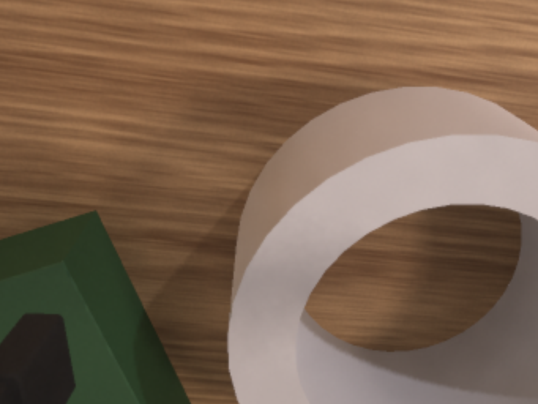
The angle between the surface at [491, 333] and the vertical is 0°.
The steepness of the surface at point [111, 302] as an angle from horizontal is 90°.
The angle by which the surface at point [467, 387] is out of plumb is 0°.
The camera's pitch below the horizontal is 67°.
